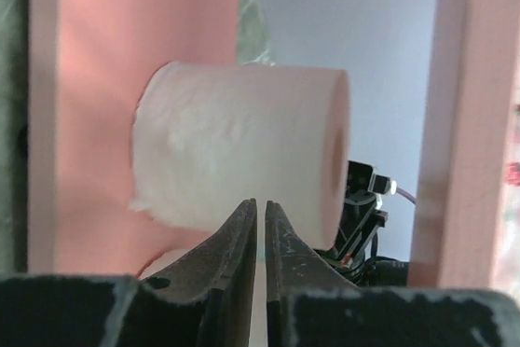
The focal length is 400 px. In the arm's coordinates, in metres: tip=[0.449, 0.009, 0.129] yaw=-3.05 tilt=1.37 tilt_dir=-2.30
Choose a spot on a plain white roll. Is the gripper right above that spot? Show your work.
Plain white roll: pixel (242, 150)
Where the gripper would land: (67, 192)
Offset right in the image ~ 0.045 m
Offset up in the image ~ 0.016 m
Image right, in the arm's axes = (cos(yaw), sin(yaw)) = (cos(-3.05), sin(-3.05)) = (-0.996, -0.091)
Image up, in the arm's axes = (-sin(yaw), cos(yaw)) = (0.091, -0.996)
Move = offset right * image right + offset up * image up = 0.045 * (-0.996, -0.091) + 0.016 * (0.091, -0.996) = (-0.043, -0.020) m
New position = tip + move = (0.449, 0.009) + (-0.043, -0.020) = (0.406, -0.011) m
Distance to move = sqrt((-0.043)**2 + (-0.020)**2) = 0.047 m
Lined up (within 0.02 m)? 0.047 >= 0.02, so no
